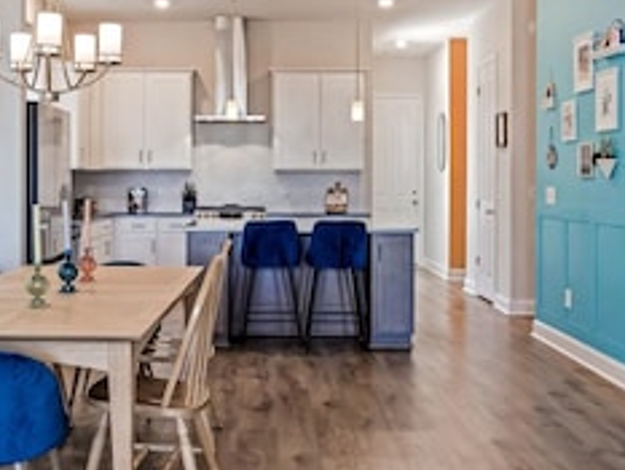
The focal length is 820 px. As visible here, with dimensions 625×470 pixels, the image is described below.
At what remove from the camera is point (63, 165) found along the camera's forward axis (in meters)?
6.69

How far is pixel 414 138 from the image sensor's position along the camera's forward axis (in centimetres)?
1072

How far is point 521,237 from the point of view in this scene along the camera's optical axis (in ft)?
24.4

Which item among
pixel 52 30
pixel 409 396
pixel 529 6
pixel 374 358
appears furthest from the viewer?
pixel 529 6

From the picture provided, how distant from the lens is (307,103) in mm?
8159

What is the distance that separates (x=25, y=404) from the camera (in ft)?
7.67

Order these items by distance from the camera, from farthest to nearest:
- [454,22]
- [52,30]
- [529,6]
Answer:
[454,22] → [529,6] → [52,30]

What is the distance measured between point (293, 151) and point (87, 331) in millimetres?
5844

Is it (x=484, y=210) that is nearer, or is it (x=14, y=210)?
(x=14, y=210)

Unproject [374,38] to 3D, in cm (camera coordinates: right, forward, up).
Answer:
(71, 968, 233)

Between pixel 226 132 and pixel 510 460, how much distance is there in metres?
5.38

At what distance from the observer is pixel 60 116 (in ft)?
20.5

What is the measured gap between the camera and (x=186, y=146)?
8.14 meters

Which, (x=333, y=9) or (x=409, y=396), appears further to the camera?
(x=333, y=9)

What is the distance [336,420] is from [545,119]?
10.4ft

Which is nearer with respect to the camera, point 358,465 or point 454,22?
point 358,465

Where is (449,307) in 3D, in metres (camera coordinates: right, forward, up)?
(1.28, 8.06, -0.67)

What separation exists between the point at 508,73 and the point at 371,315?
287 centimetres

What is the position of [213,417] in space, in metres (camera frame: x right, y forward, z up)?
(-0.52, 4.26, -0.93)

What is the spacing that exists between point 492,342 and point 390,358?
99 centimetres

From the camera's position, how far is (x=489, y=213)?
8208mm

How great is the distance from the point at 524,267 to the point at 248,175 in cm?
286

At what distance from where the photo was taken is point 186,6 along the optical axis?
785 centimetres
